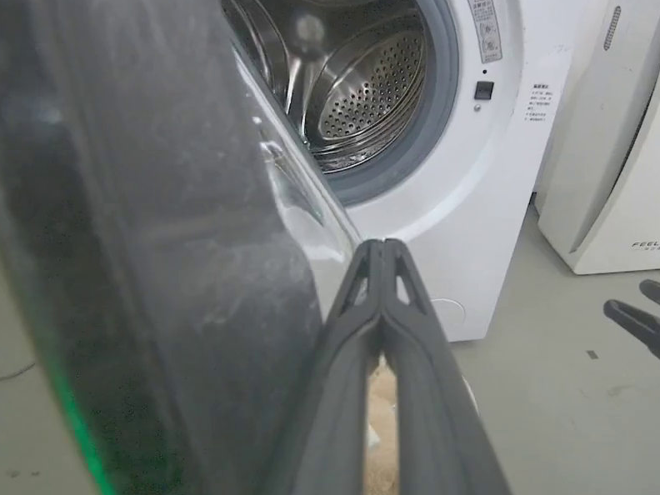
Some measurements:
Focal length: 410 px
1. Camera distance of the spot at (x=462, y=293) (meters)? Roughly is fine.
0.63 m
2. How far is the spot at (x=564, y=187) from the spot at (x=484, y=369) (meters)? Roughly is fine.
0.52 m
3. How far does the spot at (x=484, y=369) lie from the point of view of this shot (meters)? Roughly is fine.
0.72 m
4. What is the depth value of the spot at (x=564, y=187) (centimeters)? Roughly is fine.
92 cm
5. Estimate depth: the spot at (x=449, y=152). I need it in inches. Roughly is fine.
20 in
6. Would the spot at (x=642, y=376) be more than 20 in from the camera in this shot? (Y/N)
Y
